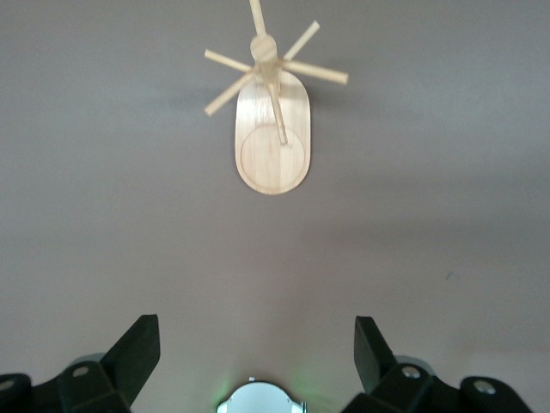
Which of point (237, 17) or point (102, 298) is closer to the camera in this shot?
point (237, 17)

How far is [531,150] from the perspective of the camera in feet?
1.992

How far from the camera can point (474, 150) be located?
0.609 m

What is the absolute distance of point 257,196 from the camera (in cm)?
63.4

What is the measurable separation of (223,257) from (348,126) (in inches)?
13.63

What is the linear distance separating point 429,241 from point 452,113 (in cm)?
24.2

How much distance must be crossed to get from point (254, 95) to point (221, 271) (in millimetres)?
344

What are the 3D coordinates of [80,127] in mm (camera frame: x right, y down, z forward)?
(-365, -152, 612)

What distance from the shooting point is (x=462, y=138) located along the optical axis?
605mm

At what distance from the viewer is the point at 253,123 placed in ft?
1.954

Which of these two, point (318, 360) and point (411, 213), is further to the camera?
point (318, 360)

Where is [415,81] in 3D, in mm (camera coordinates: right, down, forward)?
(244, -228, 585)

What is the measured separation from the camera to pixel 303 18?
0.566 meters

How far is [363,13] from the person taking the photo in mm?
563

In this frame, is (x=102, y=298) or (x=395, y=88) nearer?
(x=395, y=88)

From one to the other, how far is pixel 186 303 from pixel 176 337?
85 millimetres

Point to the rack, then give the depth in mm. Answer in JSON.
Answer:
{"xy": [271, 129], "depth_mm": 597}

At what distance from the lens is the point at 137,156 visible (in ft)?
2.039
